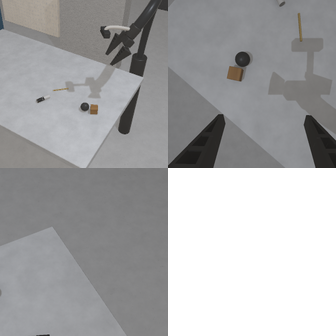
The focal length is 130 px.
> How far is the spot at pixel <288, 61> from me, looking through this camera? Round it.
The range from the camera to the spot at pixel <288, 61> is 14 in.
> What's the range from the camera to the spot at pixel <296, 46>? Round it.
In this image, the depth of the spot at pixel <296, 46> is roughly 14 in.
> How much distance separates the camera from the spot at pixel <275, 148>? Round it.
In camera coordinates, the spot at pixel <275, 148> has a depth of 13 in.
